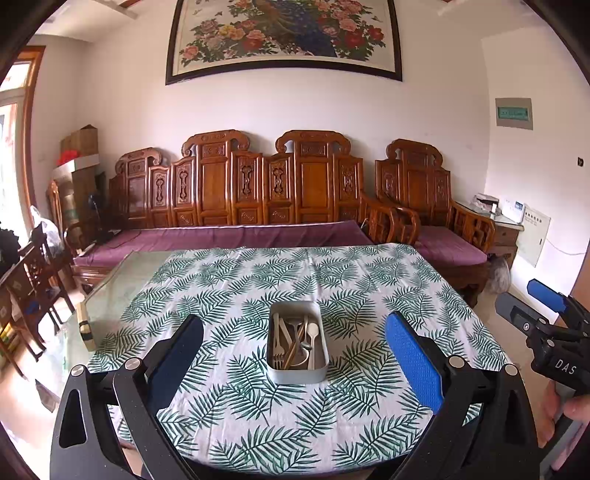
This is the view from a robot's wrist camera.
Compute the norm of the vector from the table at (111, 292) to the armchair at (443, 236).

~1.84 metres

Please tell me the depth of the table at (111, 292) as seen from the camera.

~0.63 metres

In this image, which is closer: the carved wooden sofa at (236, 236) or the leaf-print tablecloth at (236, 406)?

The leaf-print tablecloth

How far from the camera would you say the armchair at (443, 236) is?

~1.31 metres

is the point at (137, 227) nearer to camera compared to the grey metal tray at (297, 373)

No

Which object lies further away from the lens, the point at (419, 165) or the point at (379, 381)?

The point at (419, 165)

